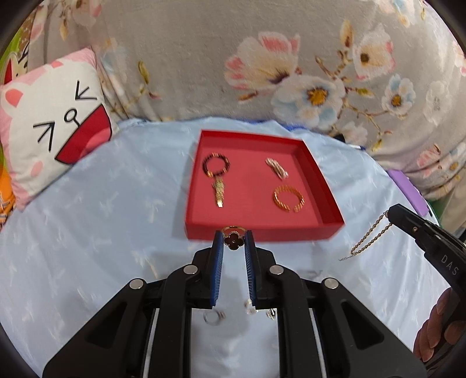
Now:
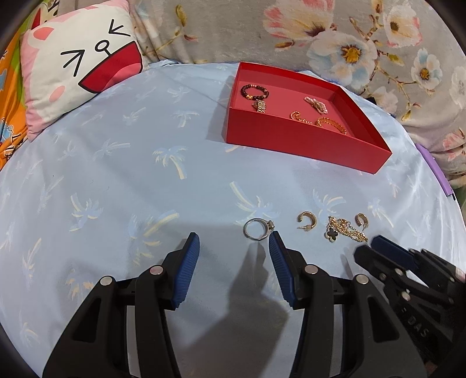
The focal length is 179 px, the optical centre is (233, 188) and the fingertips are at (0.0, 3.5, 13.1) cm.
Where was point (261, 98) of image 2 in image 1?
[221, 173]
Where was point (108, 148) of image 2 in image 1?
[95, 245]
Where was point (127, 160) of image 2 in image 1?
[112, 260]
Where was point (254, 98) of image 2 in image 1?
[214, 176]
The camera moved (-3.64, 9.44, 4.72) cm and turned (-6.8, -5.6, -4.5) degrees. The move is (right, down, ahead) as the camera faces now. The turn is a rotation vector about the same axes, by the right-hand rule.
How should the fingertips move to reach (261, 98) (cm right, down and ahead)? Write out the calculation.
Same point in image 1: (221, 173)
Lens distortion: too large to triangulate
Depth: about 29.6 cm
Right of the camera: about 5.1 cm
Down from the camera: about -16.6 cm
Offset = (right, down, depth) - fingertips = (5.1, -16.6, 29.6) - (0.0, 3.5, 13.1) = (5.1, -20.1, 16.5) cm
Between the fingers? no
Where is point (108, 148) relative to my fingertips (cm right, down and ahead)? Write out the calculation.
Same point in image 1: (95, 245)
Lens distortion: too large to triangulate
Depth: about 18.2 cm
Right of the camera: about -15.7 cm
Down from the camera: about -5.1 cm
Offset = (right, down, depth) - fingertips = (-15.7, -5.1, 18.2) - (0.0, 3.5, 13.1) = (-15.7, -8.6, 5.1) cm
Between the fingers? no
